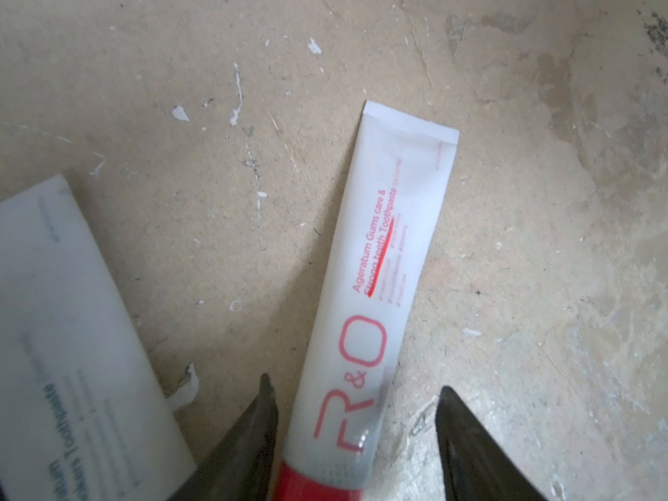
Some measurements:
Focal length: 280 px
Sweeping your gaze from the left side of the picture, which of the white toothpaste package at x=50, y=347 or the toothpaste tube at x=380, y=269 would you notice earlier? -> The white toothpaste package
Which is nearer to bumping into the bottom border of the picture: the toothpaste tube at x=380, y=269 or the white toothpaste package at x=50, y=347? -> The white toothpaste package
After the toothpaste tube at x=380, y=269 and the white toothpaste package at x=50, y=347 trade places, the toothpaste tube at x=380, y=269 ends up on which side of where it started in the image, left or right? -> Left
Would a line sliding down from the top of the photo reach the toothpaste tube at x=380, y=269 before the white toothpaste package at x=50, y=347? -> Yes
